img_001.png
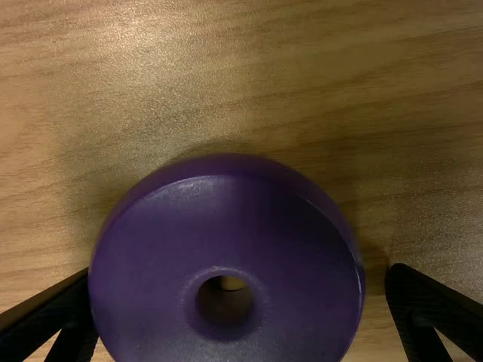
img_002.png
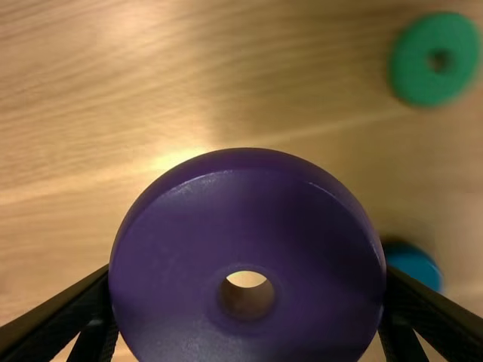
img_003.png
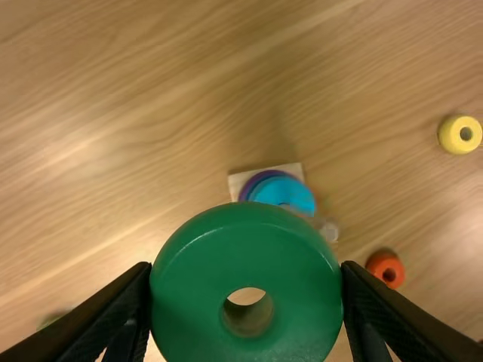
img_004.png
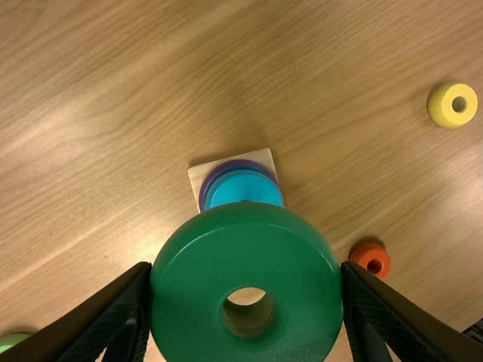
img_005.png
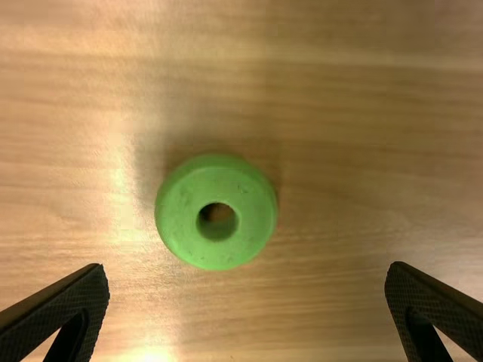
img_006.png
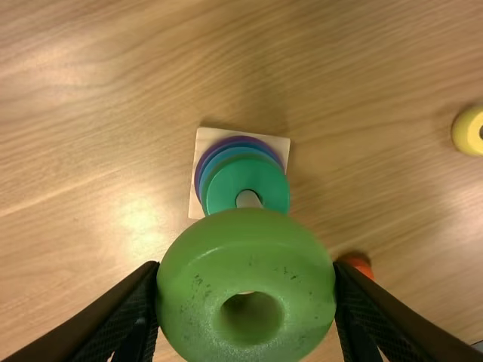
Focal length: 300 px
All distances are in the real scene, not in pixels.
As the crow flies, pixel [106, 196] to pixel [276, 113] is 7in.
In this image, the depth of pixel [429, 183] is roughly 12in.
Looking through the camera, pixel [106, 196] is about 11in away.
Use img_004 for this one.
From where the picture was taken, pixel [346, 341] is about 14in away.
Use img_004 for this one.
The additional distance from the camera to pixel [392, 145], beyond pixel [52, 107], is 2in.
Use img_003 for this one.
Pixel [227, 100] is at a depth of 13in.
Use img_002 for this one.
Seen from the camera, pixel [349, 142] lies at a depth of 9in.
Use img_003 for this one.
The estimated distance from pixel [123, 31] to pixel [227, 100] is 5in.
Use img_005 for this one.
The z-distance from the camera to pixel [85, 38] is 5in.
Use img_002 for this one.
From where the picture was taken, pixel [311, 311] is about 3in away.
